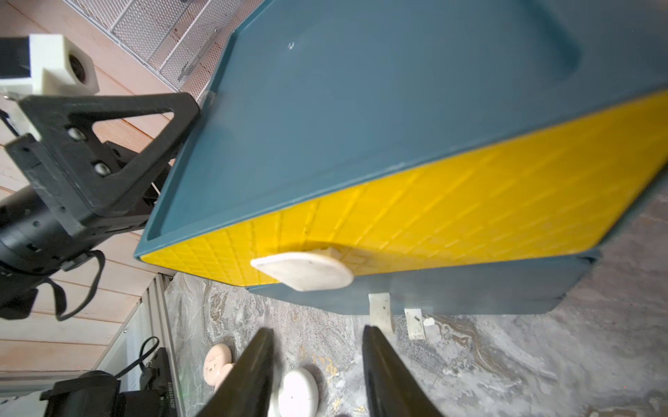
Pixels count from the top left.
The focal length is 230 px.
Q: Quick check: how far is the point at column 127, row 357 from the point at column 63, row 68? (Unit: millimeters)
A: 590
Q: For this image, is the point at column 127, row 357 less than 900 mm away from the camera? Write 1 for yes and 0 for no.
A: 1
Q: Depth of the point at column 338, row 350 from the viewer? (Unit: millimeters)
A: 270
Q: What's the depth of the point at column 63, row 68 in this frame? (Unit: millimeters)
A: 151
Q: How far from the camera would you say the point at column 385, row 88 is? (Unit: millimeters)
A: 71
Q: So which is further, the point at column 412, row 179 or the point at column 173, row 179?
A: point at column 173, row 179
Q: Does the point at column 277, row 249 fall at a range of less than 39 mm from the camera? Write 1 for yes and 0 for no.
A: 0
